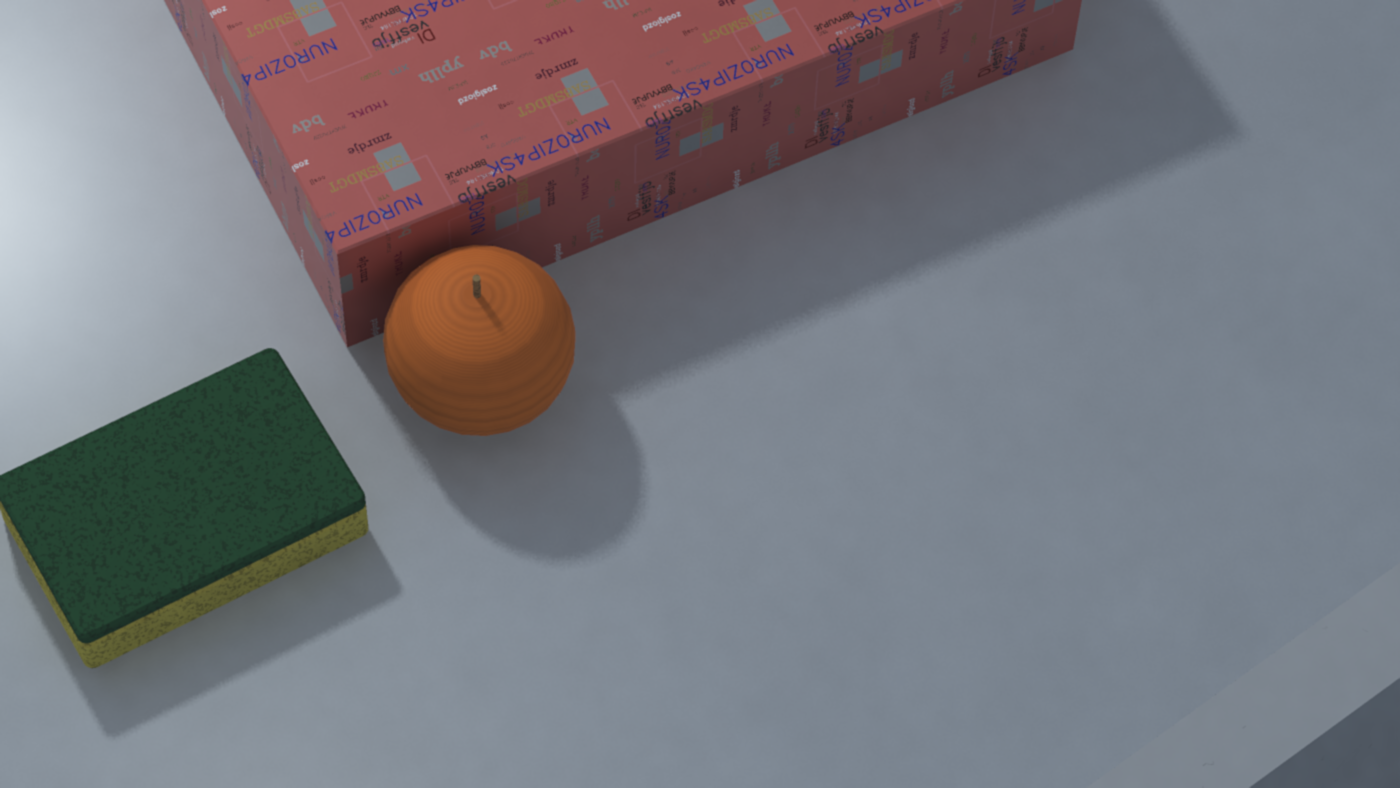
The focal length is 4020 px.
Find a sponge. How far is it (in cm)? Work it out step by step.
Position in the image: (182, 507)
Opposite edges: (36, 577), (327, 433)
Size in pixels = √((327 − 36)² + (577 − 433)²) = 325 px
Physical size ≈ 10.1 cm
Distance from the camera = focal length × physical size / size in pixels = 4020 × 10.1 / 325 = 124.9 cm
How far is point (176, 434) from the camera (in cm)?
126.3
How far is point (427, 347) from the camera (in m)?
1.252
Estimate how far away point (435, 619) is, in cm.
126.0
